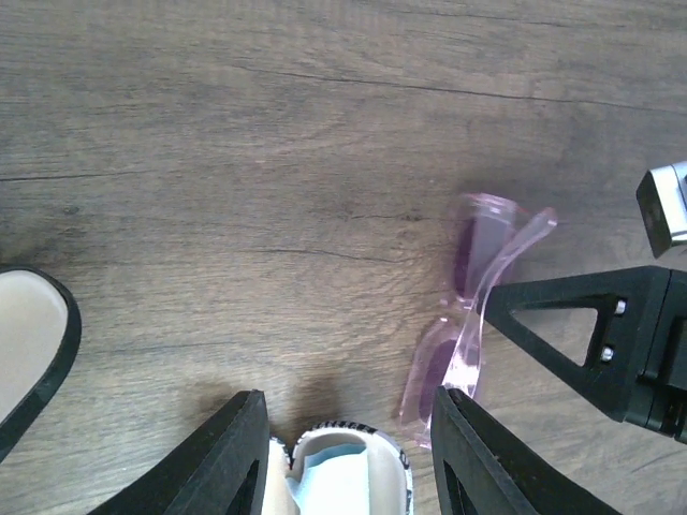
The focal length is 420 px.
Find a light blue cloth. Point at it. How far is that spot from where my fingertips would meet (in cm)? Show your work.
Where the fingertips would meet: pixel (350, 414), depth ≈ 9.5 cm
Light blue cloth: pixel (333, 487), depth ≈ 19.9 cm
Forward = object depth - fingertip depth = 19.9 - 9.5 = 10.4 cm
Right of the fingertips ≈ -0.8 cm
Down from the fingertips ≈ 7.3 cm
Straight-line distance = √(forward² + right² + down²) = √(10.4² + (-0.8)² + 7.3²) = 12.7 cm
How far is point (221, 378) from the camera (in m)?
0.204
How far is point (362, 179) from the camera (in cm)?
22.8
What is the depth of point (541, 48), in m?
0.276
